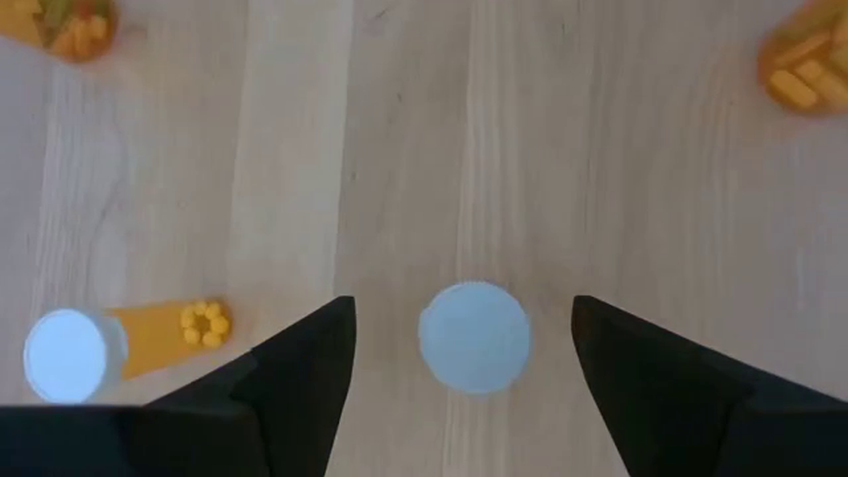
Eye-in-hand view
If the arm carries something sideways from the small bottle at (x=69, y=27) to the white cap at (x=475, y=338), which direction does it move across the picture, left or right?
[A] left [B] right
Answer: [B] right
When handing tools across in bottom-to-top image order, which of the white cap at (x=475, y=338) or the small bottle at (x=69, y=27) passes over last?
[A] the small bottle [B] the white cap
Answer: [A] the small bottle
If you walked around to the far side and faced the camera, would the small bottle at (x=69, y=27) be on your left or right relative to the white cap at (x=475, y=338)?
[A] right [B] left
Answer: [A] right
Making a collage where they overlap and the real depth order is kept, which of the small bottle at (x=69, y=27) or the white cap at (x=475, y=338) goes behind?
[A] the small bottle [B] the white cap
Answer: [A] the small bottle
If a fog effect that thickens with distance were added to this image, which of the white cap at (x=475, y=338) or the small bottle at (x=69, y=27) would look more washed out?
[A] the white cap [B] the small bottle
Answer: [B] the small bottle
